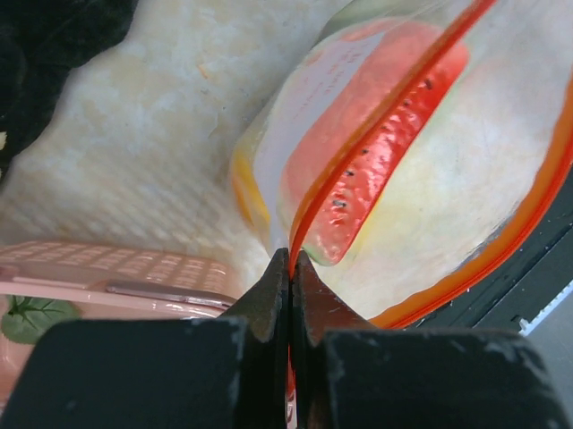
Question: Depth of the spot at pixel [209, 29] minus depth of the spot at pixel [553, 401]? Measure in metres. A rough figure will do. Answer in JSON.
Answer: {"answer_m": 0.31}

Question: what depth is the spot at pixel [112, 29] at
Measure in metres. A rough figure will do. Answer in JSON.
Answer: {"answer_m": 0.28}

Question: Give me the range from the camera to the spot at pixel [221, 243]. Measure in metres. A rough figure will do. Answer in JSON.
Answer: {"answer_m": 0.37}

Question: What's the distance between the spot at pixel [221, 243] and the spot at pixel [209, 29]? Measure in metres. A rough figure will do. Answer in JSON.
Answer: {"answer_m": 0.21}

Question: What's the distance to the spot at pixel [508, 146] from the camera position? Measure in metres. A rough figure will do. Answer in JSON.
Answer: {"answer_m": 0.40}

